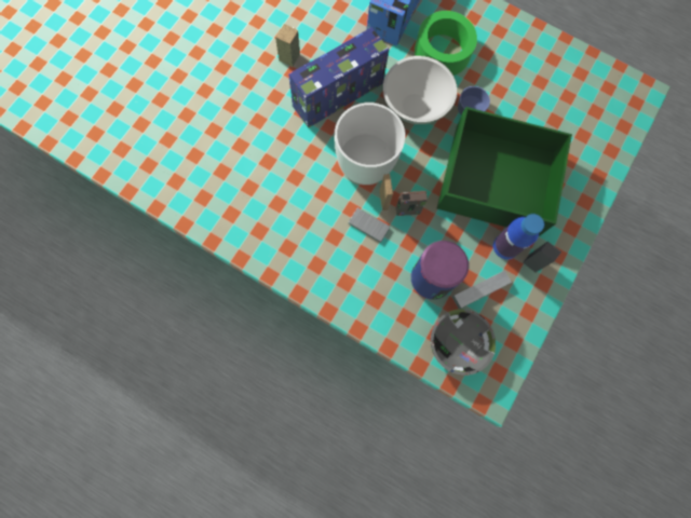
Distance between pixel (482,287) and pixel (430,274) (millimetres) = 140
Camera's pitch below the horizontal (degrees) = 76
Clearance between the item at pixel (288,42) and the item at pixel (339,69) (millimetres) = 69
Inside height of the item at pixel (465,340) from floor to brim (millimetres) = 35
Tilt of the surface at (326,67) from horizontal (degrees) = 0
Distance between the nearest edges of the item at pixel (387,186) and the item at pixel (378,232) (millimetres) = 21
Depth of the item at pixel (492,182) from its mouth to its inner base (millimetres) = 66
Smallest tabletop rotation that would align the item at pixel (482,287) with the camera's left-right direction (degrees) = 27
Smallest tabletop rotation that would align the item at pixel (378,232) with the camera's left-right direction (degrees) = 31
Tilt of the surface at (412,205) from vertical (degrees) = 1
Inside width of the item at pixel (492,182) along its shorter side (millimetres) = 159
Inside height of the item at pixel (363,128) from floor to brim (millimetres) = 91
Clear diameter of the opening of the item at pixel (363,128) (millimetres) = 108
